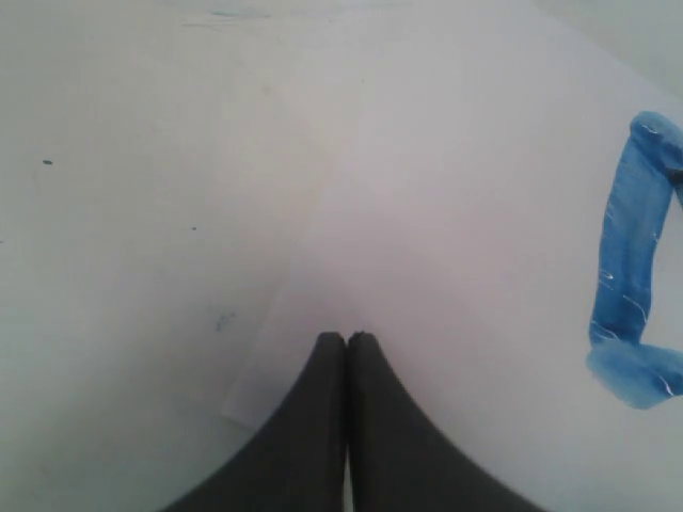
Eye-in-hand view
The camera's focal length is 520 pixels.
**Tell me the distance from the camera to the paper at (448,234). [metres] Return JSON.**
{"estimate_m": 0.165}

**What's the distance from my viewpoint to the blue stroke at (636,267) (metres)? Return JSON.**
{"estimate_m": 0.189}

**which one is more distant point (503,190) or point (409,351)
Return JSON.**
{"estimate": "point (503,190)"}

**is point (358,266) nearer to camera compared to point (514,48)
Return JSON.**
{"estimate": true}

